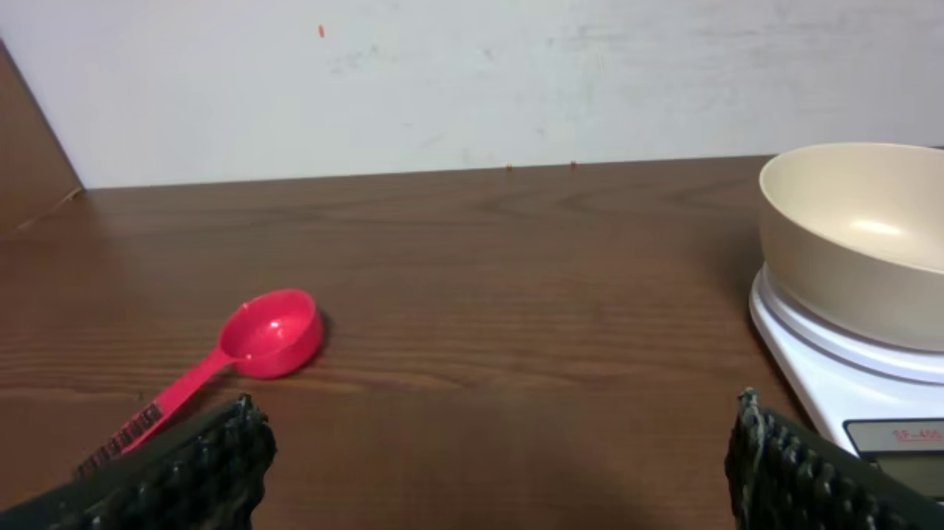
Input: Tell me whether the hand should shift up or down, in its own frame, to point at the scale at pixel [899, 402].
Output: Go down.
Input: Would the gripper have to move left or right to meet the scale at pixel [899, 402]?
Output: Right, I think.
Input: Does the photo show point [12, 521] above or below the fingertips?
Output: In the photo, point [12, 521] is below the fingertips.
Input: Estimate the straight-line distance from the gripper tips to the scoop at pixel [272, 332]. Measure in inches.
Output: My estimate: 12 inches.
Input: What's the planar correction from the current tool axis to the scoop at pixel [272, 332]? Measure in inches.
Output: Move the gripper 6 inches to the left and 5 inches down.
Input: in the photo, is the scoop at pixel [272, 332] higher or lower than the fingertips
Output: The scoop at pixel [272, 332] is higher in the photo.
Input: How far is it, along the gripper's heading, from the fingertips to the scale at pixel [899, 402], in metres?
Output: The scale at pixel [899, 402] is 0.13 metres ahead.
